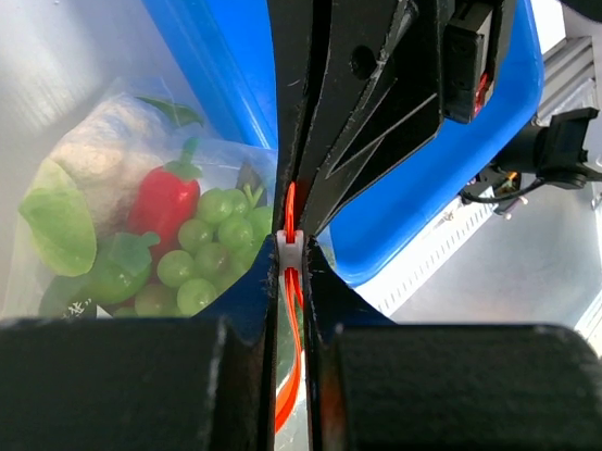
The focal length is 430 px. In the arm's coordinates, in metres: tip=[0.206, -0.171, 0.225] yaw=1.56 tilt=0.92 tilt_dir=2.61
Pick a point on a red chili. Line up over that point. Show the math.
Red chili: at (168, 190)
Going straight down, the gripper lands at: (202, 210)
Gap right in the picture ≈ -0.013 m
Gap up in the picture ≈ 0.010 m
Picture right, in the arm's axes = (cos(yaw), sin(yaw)) = (cos(1.56), sin(1.56)) = (0.011, 1.000)
Picture up, in the arm's axes = (-sin(yaw), cos(yaw)) = (-1.000, 0.011)
Move = gap right * picture right + gap up * picture up = -0.013 * (0.011, 1.000) + 0.010 * (-1.000, 0.011) = (-0.010, -0.013) m
Goal = tip + move = (0.206, -0.171) + (-0.010, -0.013) = (0.196, -0.184) m
Length of the move = sqrt((-0.010)^2 + (-0.013)^2) = 0.016 m
Lined up before moving (within 0.02 m)? 0.016 < 0.02, so yes
